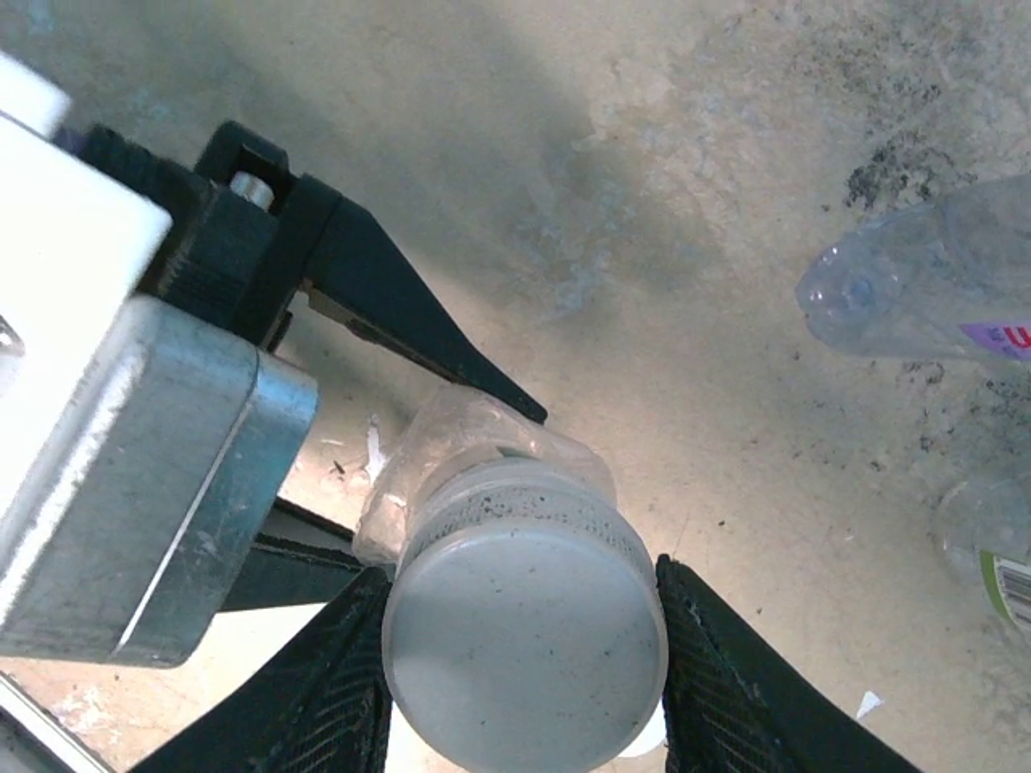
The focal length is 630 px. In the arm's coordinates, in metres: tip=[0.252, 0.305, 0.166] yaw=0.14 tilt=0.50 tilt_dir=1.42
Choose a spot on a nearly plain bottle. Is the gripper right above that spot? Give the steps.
Nearly plain bottle: pixel (928, 282)
Spot straight below the gripper: (525, 597)
Gap right in the picture ≈ 0.144 m
Gap up in the picture ≈ 0.062 m
Picture right, in the arm's axes = (cos(yaw), sin(yaw)) = (cos(0.14), sin(0.14)) = (0.990, 0.140)
Picture up, in the arm's axes = (-sin(yaw), cos(yaw)) = (-0.140, 0.990)
Move = gap right × picture right + gap up × picture up = 0.144 × (0.990, 0.140) + 0.062 × (-0.140, 0.990) = (0.134, 0.082) m
Goal = tip + move = (0.252, 0.305) + (0.134, 0.082) = (0.386, 0.387) m
Distance to move = √(0.134² + 0.082²) = 0.157 m
Lined up (within 0.02 m)? 0.157 ≥ 0.02, so no
